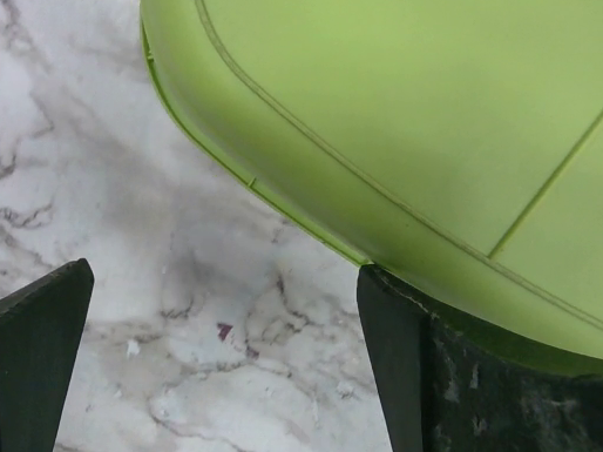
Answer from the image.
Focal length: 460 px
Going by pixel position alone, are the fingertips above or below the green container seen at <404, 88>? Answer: below
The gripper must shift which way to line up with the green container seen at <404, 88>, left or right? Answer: right
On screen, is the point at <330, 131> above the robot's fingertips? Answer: yes
